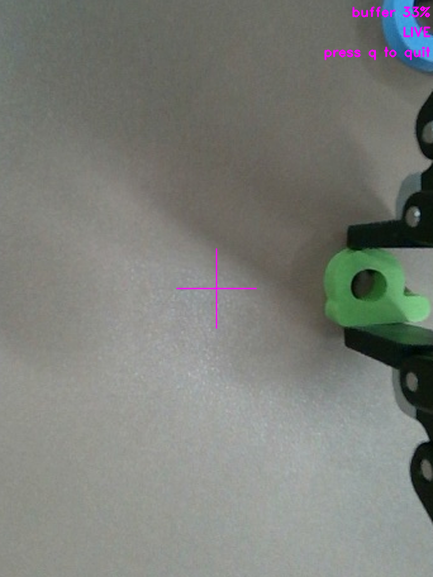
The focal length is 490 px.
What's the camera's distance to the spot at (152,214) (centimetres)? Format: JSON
{"answer_cm": 14.8}
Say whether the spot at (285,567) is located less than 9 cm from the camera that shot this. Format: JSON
{"answer": false}
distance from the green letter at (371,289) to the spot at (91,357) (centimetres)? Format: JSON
{"answer_cm": 9.2}
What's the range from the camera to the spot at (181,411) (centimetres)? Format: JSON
{"answer_cm": 15.7}
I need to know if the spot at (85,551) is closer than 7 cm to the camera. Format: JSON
{"answer": false}
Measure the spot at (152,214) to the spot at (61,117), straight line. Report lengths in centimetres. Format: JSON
{"answer_cm": 3.9}
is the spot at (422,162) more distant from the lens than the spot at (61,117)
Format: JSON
{"answer": true}
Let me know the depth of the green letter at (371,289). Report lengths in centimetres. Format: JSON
{"answer_cm": 16.1}
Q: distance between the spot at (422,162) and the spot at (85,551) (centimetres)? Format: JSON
{"answer_cm": 16.5}
